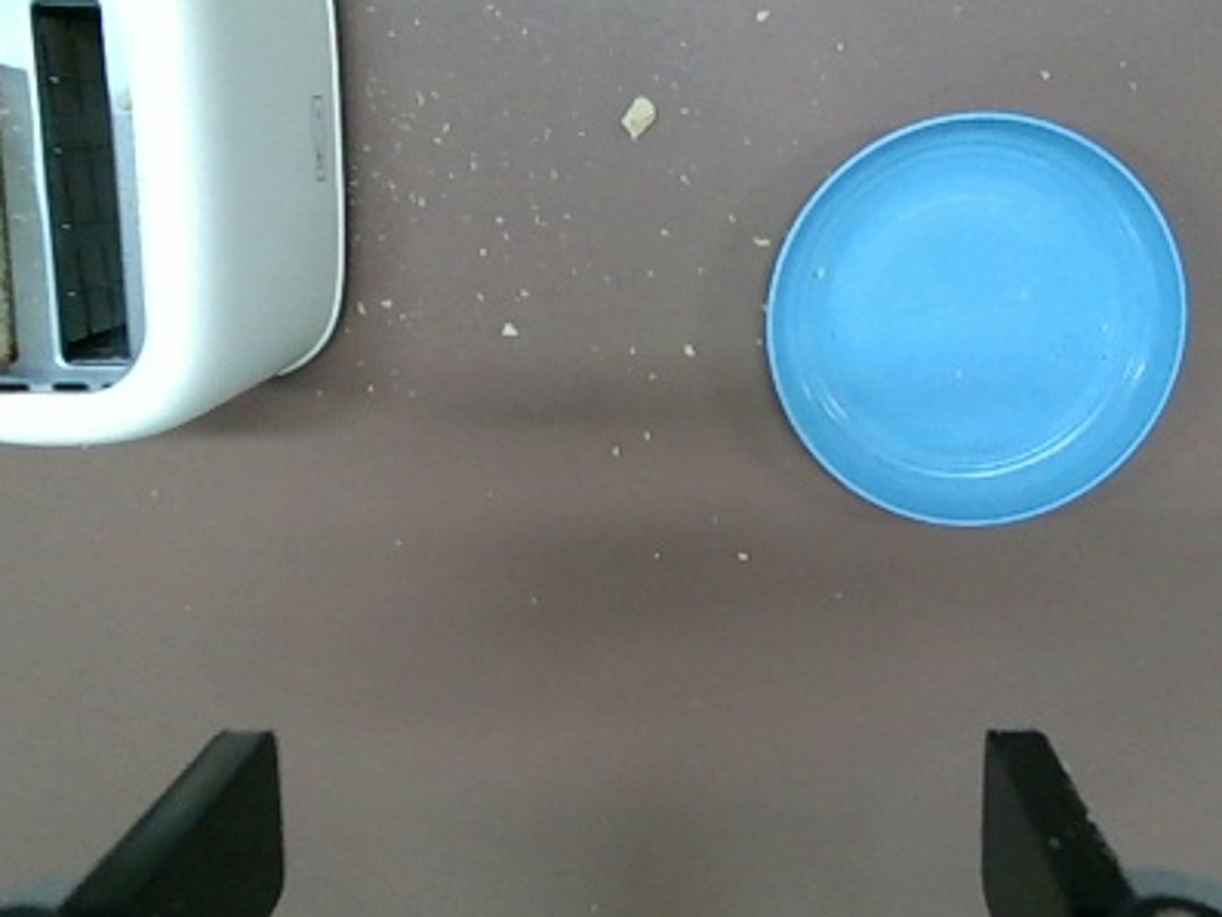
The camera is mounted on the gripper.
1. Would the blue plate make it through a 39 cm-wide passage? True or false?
true
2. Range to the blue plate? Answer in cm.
approx. 57.8 cm
